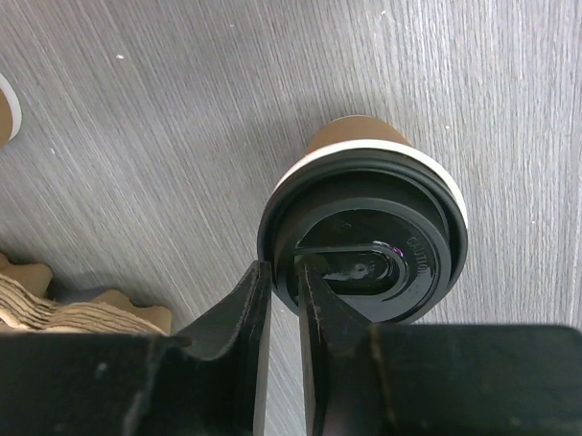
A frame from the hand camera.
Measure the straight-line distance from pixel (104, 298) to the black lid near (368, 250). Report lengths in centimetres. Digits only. 24.8
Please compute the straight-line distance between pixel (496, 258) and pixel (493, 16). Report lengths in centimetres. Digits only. 15.8
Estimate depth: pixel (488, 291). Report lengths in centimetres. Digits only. 28.3
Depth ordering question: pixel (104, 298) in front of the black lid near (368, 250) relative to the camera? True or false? false
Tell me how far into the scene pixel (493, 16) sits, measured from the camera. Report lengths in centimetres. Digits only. 19.7
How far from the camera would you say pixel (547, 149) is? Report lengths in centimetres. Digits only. 22.7
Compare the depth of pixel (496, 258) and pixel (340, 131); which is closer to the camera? pixel (340, 131)
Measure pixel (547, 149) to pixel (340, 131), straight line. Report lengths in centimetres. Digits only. 13.8
